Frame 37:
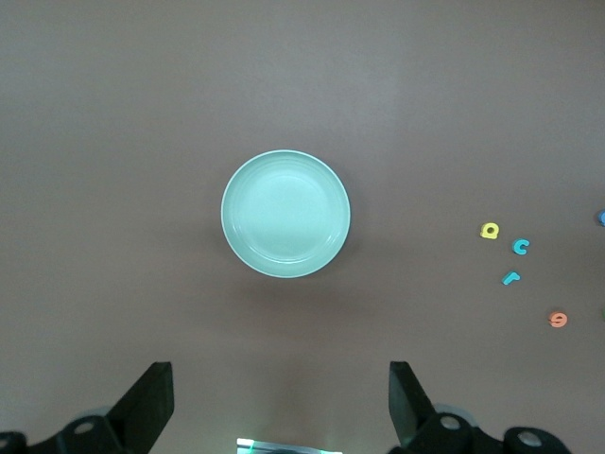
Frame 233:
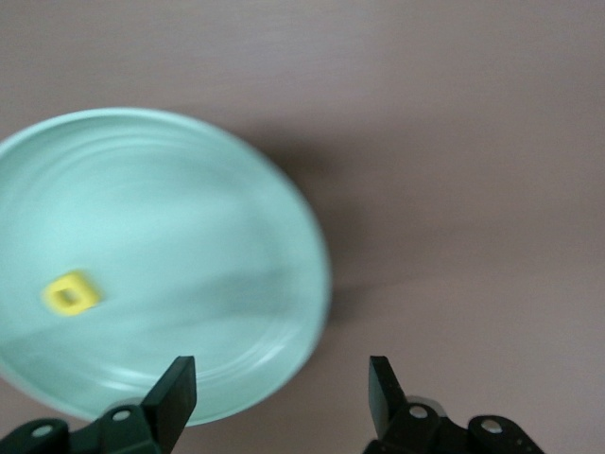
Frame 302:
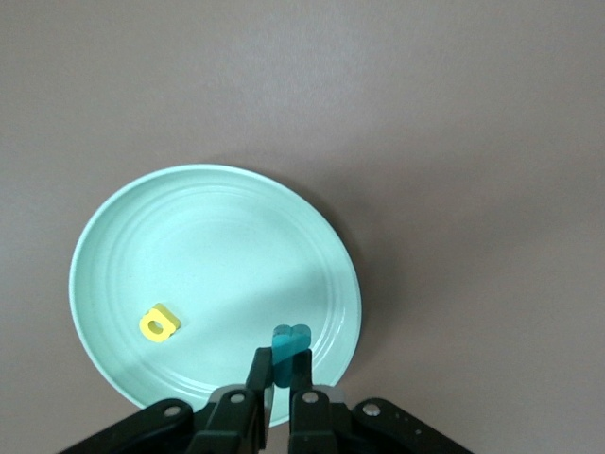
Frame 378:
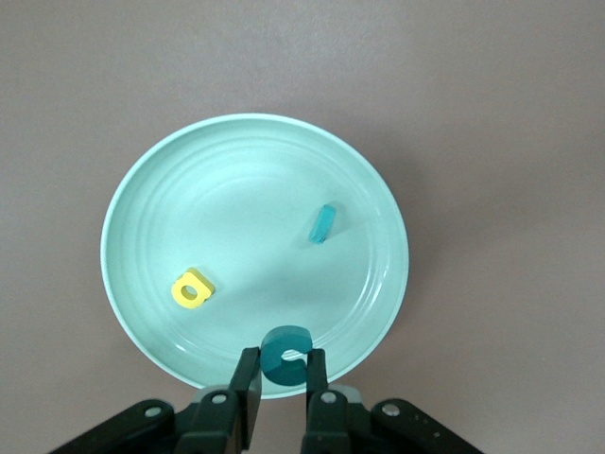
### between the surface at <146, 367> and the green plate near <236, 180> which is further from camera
surface at <146, 367>

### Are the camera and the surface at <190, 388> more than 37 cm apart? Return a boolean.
False

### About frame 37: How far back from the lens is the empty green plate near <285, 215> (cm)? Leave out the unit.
58.3

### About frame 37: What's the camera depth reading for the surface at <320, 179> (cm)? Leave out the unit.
56.5

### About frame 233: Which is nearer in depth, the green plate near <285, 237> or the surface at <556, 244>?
green plate near <285, 237>

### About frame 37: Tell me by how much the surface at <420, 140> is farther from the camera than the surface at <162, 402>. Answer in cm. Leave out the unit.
41.6

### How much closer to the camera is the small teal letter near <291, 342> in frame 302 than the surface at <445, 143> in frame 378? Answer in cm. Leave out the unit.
9.7

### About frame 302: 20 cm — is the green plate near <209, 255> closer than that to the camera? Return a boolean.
False

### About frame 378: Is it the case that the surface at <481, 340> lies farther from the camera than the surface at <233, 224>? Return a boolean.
True

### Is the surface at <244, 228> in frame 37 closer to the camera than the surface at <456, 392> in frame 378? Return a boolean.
False

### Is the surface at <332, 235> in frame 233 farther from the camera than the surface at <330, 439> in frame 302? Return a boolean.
True

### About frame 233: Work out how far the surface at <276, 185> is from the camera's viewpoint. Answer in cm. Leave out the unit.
19.0

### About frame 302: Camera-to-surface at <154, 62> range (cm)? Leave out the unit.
23.2

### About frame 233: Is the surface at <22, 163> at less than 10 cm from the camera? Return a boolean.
False

